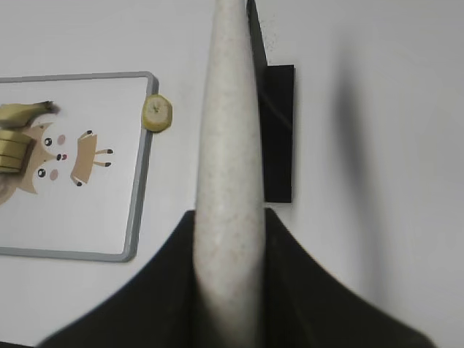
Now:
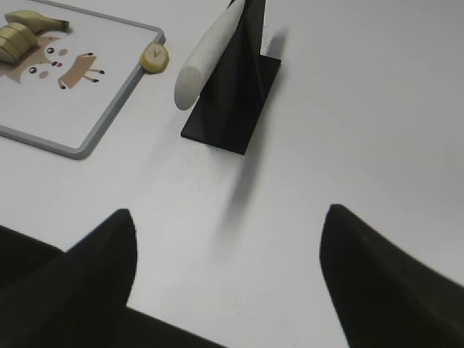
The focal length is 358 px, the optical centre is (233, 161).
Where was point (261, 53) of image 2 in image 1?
[268, 63]
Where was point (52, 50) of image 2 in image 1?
[49, 140]
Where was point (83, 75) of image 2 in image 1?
[93, 162]
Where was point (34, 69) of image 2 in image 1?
[42, 170]
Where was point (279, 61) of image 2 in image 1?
[291, 66]
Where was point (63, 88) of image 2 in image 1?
[79, 184]
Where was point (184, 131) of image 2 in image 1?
hidden
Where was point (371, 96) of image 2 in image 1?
[414, 79]
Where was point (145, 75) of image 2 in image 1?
[153, 136]
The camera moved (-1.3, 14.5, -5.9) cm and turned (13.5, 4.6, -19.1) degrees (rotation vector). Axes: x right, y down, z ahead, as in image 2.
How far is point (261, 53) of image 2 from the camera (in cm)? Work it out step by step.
Match in image 1: (268, 63)
Lens distortion: small
Corrected for the turn = (268, 63) rotated by (-13.5, -4.6, 19.1) degrees = (254, 160)
Shift in y = 160 - 53 = 107 px
Pixels from centre = 160 - 161 = -1 px
Depth = (focal length · move down - pixels from centre · move ahead) / shift = (358 · 14.5 - (-1) · (-5.9)) / 107 = (5191 - 5.9) / 107 = 5185.1 / 107 = 48.5 cm
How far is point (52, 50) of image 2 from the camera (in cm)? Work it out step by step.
Match in image 1: (49, 140)
Lens distortion: small
Corrected for the turn = (49, 140) rotated by (-13.5, -4.6, 19.1) degrees = (17, 158)
Shift in y = 158 - 50 = 108 px
Pixels from centre = 158 - 161 = -3 px
Depth = (focal length · move down - pixels from centre · move ahead) / shift = (358 · 14.5 - (-3) · (-5.9)) / 108 = (5191 - 17.7) / 108 = 5173.3 / 108 = 47.9 cm
